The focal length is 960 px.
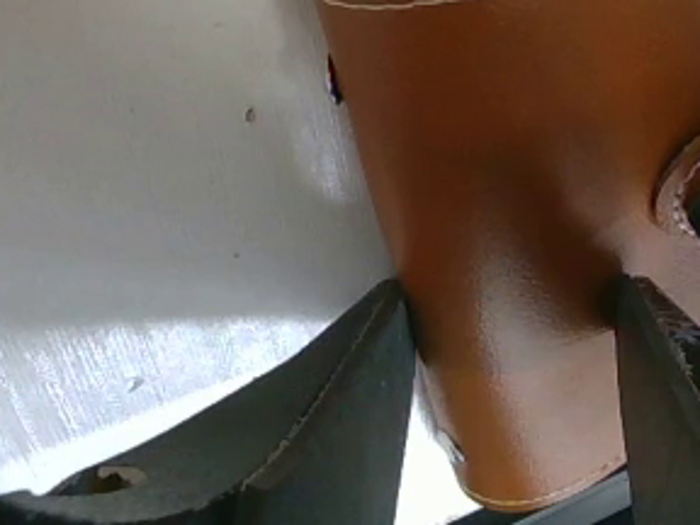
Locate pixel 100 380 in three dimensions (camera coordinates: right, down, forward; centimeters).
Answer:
(-3.6, 1.7, 14.4)

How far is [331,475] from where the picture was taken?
0.09 m

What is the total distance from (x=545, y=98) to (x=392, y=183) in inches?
0.98

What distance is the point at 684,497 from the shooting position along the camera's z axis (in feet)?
0.27

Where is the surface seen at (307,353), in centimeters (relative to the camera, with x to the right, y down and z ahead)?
(-0.4, 1.0, 10.7)

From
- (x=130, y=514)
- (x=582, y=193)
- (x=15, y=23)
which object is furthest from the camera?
(x=582, y=193)

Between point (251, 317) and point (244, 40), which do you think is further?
point (251, 317)

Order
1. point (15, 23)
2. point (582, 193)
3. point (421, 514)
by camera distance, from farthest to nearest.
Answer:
point (421, 514)
point (582, 193)
point (15, 23)

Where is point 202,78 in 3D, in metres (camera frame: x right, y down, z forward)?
(-0.018, -0.023, 0.117)

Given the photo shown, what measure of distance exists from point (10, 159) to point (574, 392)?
9.6 centimetres

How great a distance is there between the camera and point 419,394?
17.1 centimetres

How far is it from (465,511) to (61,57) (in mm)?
131

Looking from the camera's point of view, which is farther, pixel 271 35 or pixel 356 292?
pixel 356 292

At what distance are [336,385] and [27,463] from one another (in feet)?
0.24

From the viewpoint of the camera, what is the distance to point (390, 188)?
0.13 meters

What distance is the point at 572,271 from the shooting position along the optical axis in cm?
14.0

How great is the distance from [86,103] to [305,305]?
0.05 meters

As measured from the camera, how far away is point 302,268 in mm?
141

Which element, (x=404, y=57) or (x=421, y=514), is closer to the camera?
(x=404, y=57)

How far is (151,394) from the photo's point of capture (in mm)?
148

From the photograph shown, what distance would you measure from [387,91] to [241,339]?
49 millimetres

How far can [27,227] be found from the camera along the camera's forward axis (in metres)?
0.12

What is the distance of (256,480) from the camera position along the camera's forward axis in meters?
0.07
